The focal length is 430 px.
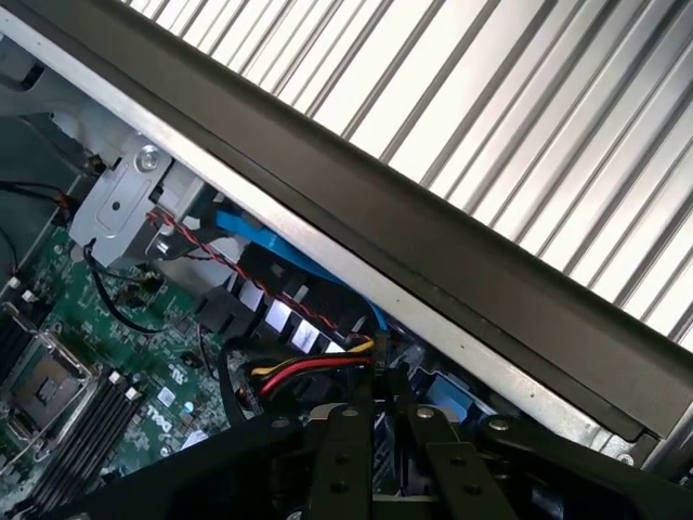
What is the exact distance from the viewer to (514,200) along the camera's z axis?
32.5cm

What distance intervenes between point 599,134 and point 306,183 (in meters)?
0.260

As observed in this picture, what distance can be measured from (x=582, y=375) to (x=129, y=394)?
0.320 m

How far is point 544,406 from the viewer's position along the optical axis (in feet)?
0.473

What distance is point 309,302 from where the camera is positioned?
9.37 inches

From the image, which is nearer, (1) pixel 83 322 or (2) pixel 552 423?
(2) pixel 552 423

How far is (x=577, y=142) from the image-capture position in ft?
1.050

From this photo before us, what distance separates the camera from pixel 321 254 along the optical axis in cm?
16.9

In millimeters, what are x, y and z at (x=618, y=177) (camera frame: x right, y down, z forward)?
(201, -65, 311)

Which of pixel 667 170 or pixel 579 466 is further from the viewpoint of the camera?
pixel 667 170

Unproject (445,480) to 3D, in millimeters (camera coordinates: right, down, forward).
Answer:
(18, 39, 76)

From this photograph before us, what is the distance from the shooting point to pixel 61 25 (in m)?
0.215

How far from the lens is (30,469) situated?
36.4 cm

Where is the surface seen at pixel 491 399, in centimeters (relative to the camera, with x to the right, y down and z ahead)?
(5.3, 5.0, 15.6)

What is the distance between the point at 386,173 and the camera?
170 millimetres

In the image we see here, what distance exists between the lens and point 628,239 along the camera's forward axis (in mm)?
304

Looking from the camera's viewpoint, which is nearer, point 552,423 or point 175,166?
point 552,423

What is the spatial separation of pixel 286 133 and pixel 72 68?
0.125 m

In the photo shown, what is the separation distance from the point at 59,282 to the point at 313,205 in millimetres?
329

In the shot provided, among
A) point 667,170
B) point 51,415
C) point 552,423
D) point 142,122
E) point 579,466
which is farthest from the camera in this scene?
point 51,415

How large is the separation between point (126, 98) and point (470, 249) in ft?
0.573

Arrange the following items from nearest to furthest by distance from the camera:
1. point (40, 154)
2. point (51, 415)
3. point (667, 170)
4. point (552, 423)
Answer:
point (552, 423) < point (667, 170) < point (40, 154) < point (51, 415)

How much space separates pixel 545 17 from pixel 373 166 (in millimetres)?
272
